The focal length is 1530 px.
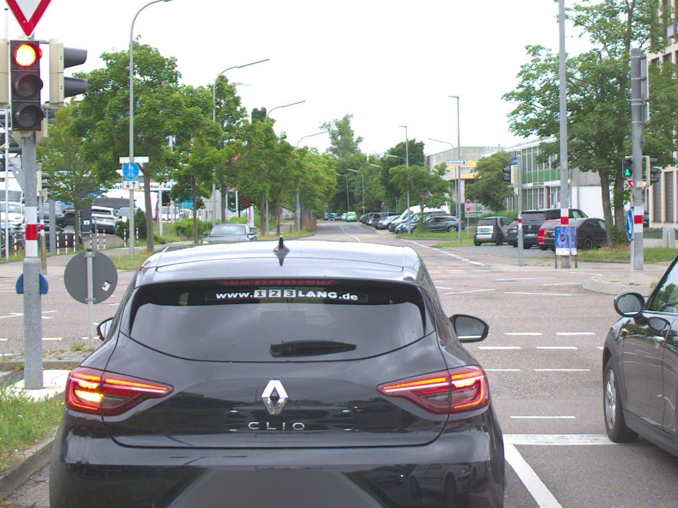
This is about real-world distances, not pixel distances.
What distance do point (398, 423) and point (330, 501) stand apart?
0.36m

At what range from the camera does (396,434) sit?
5.36 meters

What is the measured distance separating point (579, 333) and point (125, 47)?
3784cm

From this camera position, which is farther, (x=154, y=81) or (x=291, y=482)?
(x=154, y=81)

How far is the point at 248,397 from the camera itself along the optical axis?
537 cm

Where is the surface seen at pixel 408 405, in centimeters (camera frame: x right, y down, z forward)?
(24, 53, 538)

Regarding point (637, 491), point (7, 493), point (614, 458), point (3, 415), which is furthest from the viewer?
point (3, 415)

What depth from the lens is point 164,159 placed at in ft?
194

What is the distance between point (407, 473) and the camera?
5379 millimetres

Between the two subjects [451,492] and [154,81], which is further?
[154,81]

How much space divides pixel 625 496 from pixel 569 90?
49.9m

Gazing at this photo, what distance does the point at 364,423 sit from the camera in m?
5.34

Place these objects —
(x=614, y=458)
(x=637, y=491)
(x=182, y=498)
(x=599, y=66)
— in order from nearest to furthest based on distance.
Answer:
(x=182, y=498) → (x=637, y=491) → (x=614, y=458) → (x=599, y=66)

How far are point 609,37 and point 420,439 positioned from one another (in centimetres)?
5303

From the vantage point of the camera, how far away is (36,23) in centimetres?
1377

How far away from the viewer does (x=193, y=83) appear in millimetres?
58002

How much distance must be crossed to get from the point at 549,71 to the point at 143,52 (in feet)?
49.5

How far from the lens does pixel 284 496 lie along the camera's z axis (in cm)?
531

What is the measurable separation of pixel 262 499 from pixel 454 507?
676 mm

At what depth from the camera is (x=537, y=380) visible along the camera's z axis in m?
15.1

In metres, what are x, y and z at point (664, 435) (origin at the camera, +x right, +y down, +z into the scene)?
(1.97, 1.09, 9.27)

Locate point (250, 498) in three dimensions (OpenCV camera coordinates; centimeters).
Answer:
(-31, 85, 538)

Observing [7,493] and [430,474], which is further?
[7,493]
